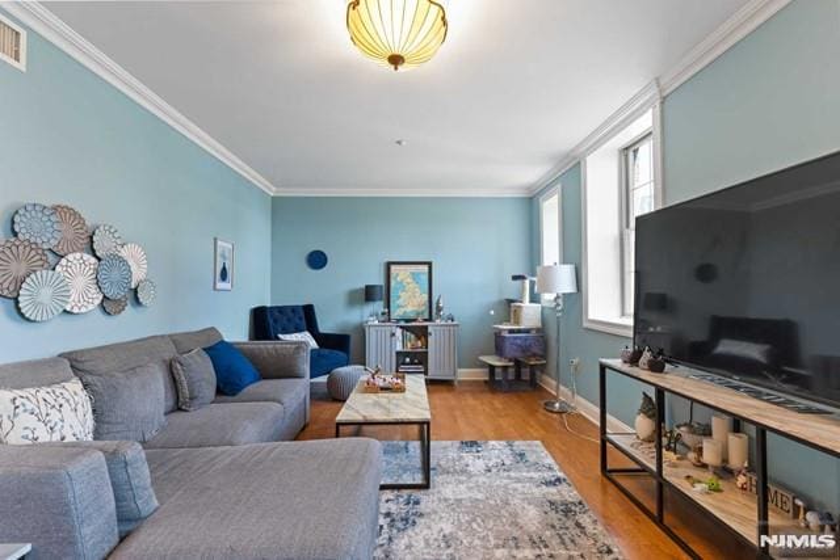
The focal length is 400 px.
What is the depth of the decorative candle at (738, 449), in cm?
186.8
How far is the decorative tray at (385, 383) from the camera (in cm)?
301.6
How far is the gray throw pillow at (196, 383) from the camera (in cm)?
251.6
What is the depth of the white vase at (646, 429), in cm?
239.8
